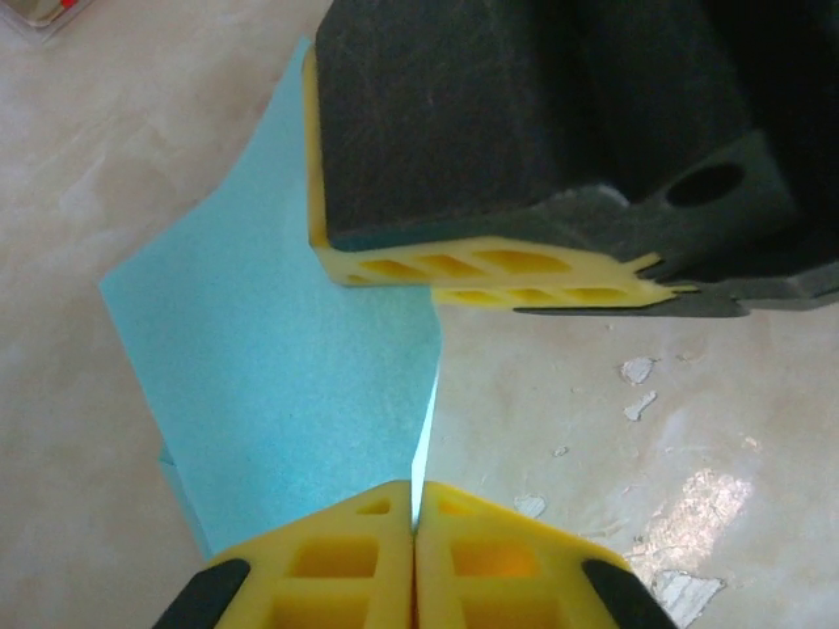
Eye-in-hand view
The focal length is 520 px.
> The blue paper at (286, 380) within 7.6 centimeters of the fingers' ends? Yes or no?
Yes
